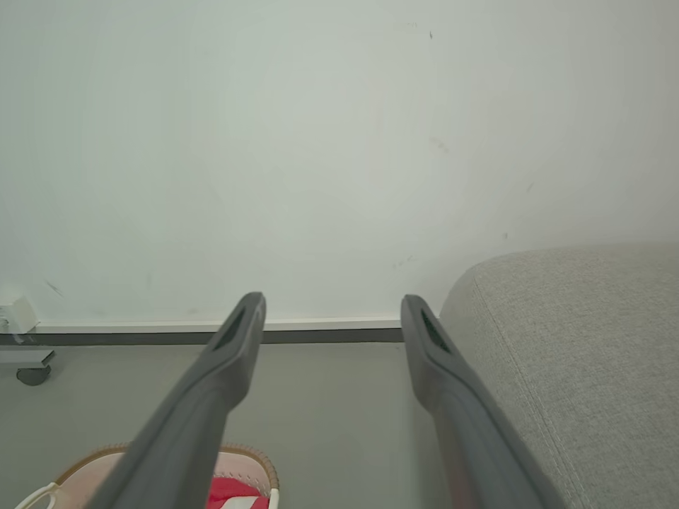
the basket seen at (97, 466) depth estimate = 42.6 centimetres
range to the seat seen at (627, 367) = 23.9 centimetres
spatial distance the basket seen at (97, 466) to point (467, 153) = 73.5 centimetres
depth at point (467, 153) = 60.5 centimetres
point (308, 191) distance from lens = 65.8 centimetres
